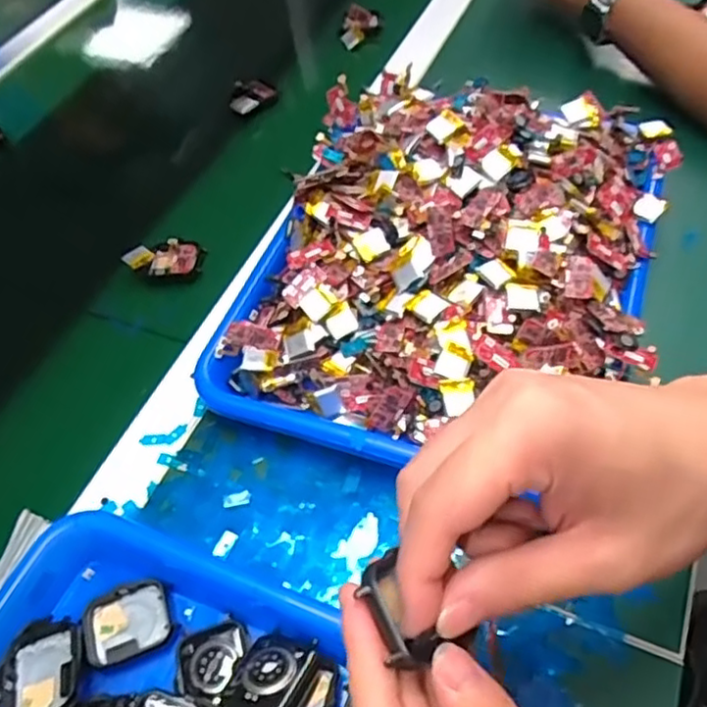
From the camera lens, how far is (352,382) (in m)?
0.40

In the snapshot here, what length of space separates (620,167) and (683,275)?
0.615ft

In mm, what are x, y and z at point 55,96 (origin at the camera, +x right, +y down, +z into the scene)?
(-529, -456, 1183)

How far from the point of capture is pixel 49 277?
1219mm

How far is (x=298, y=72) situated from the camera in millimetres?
1308

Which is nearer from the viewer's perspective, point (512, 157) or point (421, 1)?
point (512, 157)

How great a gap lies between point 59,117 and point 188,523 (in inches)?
41.93

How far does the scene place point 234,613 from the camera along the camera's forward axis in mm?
337

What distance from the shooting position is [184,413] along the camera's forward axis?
42.6cm

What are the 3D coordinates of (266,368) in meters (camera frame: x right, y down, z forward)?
(-0.052, 0.009, 0.394)

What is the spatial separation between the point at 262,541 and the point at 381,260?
0.19m

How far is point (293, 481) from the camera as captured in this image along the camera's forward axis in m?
0.39

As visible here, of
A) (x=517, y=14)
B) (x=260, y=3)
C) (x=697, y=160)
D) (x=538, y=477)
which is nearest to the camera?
(x=538, y=477)

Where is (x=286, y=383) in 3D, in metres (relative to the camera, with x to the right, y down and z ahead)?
(-0.041, 0.019, 0.404)

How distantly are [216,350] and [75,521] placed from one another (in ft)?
0.42

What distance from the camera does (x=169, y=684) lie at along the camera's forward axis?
12.58 inches

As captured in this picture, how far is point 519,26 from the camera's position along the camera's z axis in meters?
0.86

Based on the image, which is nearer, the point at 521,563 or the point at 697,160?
the point at 521,563

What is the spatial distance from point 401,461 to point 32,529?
0.701 ft

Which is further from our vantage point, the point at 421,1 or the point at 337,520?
the point at 421,1

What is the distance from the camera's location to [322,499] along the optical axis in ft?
1.25

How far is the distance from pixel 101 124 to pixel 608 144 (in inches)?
41.26

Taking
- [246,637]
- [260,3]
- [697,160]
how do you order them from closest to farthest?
[246,637] → [697,160] → [260,3]
